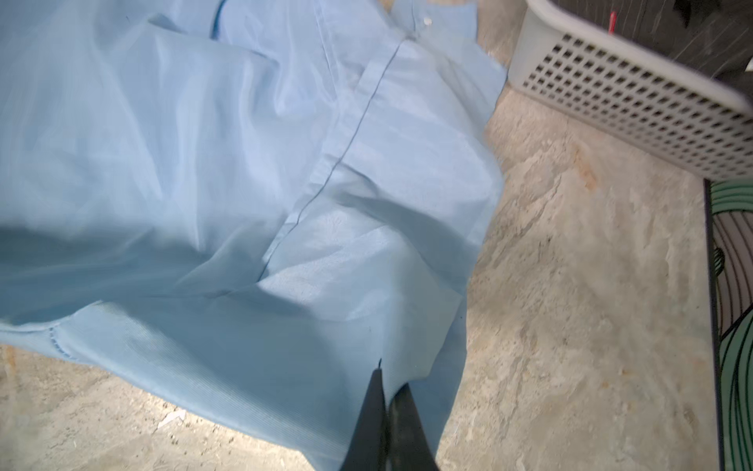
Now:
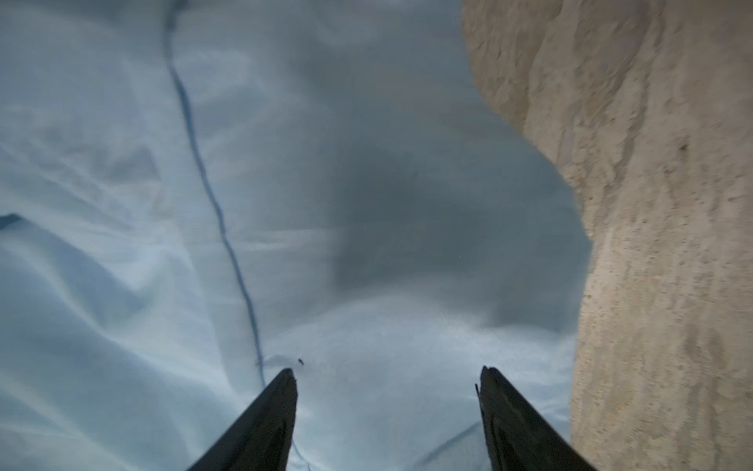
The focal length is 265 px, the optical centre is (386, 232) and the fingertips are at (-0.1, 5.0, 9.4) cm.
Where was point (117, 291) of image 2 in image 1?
[268, 106]
